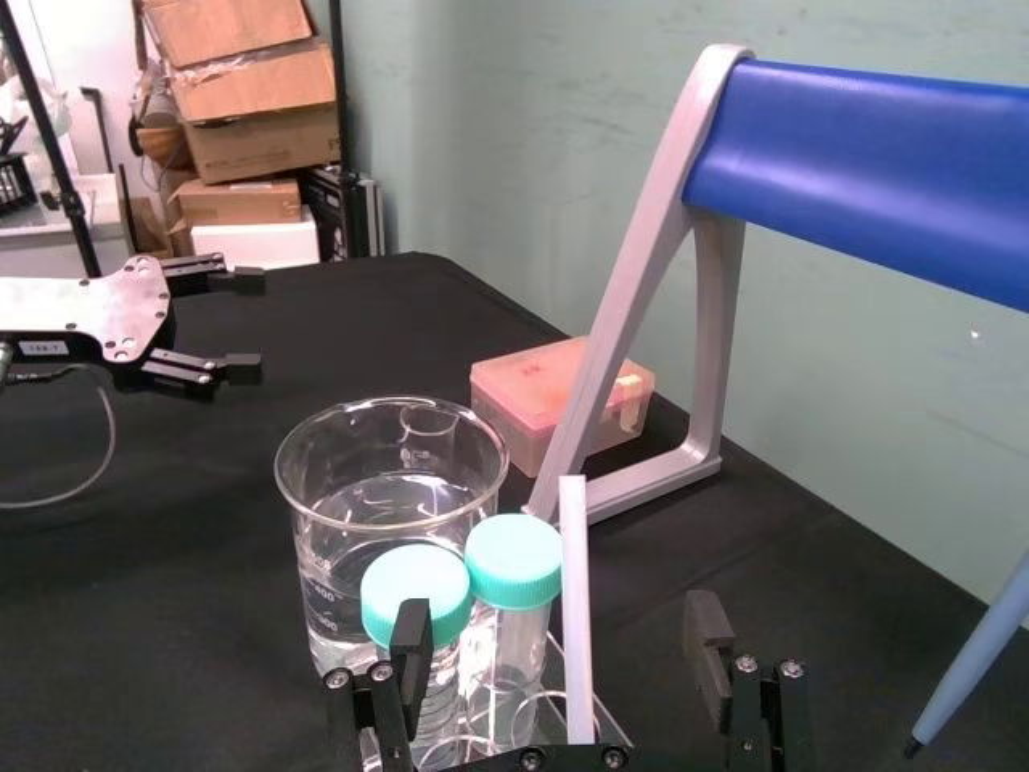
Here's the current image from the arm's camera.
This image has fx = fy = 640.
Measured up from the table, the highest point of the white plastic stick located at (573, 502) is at 17.5 cm.
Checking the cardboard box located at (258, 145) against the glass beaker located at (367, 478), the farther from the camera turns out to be the cardboard box.
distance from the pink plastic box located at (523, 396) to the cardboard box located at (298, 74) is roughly 156.4 cm
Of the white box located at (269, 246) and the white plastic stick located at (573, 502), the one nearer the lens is the white plastic stick.
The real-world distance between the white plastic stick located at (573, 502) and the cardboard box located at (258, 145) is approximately 182.9 cm.
